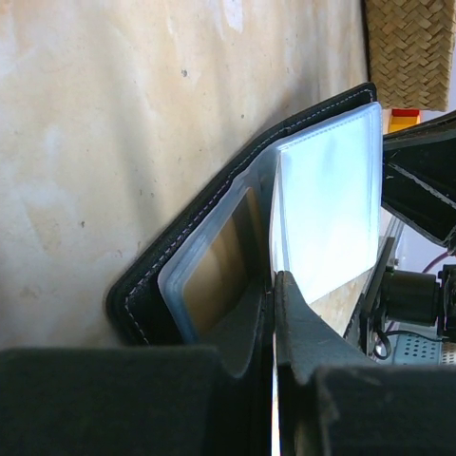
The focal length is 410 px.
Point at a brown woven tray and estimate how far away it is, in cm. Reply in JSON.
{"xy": [410, 24], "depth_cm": 28.2}
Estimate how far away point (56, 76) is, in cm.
7.6
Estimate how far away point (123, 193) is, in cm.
9.5
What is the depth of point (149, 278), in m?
0.10
